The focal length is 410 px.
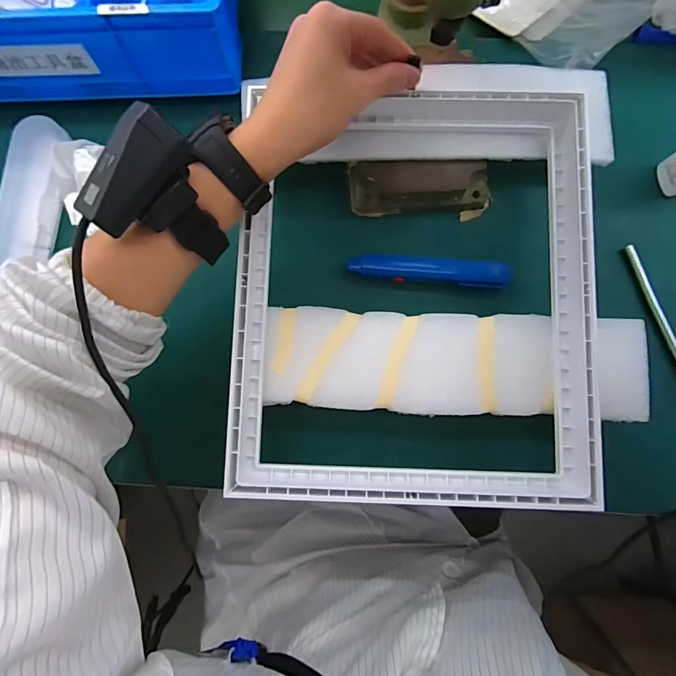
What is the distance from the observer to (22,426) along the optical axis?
0.220m

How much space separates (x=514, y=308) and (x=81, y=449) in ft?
1.099

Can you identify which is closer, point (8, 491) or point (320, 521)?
point (8, 491)

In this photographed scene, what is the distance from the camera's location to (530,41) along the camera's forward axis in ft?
1.273

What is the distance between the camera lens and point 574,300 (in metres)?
0.323

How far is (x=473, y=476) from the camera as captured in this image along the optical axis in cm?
31.4

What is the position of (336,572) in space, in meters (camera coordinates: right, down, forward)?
(-0.001, 0.248, 0.429)

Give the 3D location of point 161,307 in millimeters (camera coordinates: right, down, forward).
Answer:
(-127, -22, 291)

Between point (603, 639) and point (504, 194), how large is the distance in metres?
0.955

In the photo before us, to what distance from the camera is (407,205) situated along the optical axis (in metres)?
0.370

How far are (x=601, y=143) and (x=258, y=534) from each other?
1.812ft

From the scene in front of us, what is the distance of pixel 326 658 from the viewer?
1.009 feet

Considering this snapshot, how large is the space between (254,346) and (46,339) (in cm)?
14.0

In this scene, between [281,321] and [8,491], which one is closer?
[8,491]

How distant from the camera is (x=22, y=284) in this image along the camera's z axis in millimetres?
238

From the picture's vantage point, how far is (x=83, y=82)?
371mm

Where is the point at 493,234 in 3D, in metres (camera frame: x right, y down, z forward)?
(0.144, -0.096, 0.376)

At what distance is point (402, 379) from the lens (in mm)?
333

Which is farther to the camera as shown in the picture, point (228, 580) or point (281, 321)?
point (228, 580)

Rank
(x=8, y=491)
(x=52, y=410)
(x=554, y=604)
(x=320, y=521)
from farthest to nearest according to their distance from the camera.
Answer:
(x=554, y=604)
(x=320, y=521)
(x=52, y=410)
(x=8, y=491)

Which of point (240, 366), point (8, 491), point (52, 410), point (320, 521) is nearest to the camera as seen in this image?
point (8, 491)

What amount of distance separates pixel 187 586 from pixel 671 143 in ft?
2.577

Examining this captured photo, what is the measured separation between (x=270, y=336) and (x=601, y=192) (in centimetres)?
34.8
